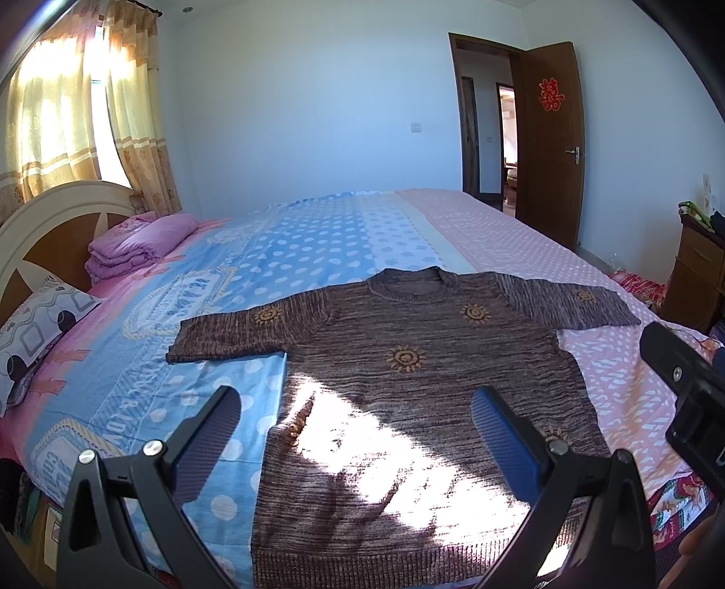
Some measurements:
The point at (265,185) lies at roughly 84.2 in from the camera.
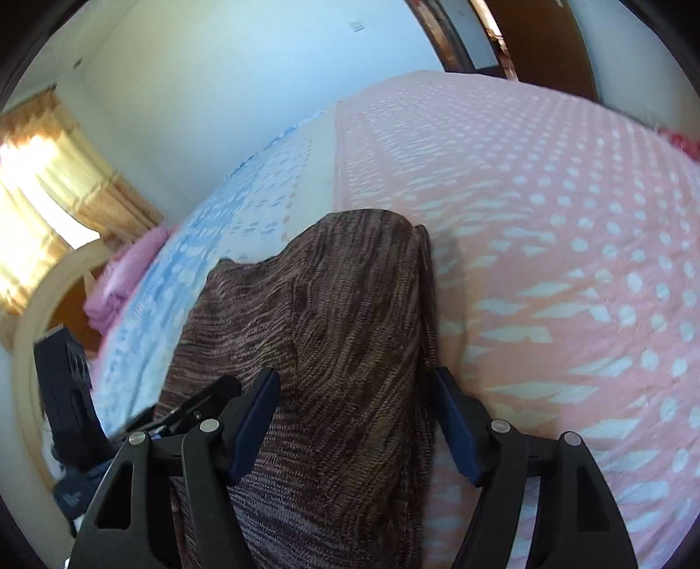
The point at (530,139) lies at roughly 6.6 in from the camera.
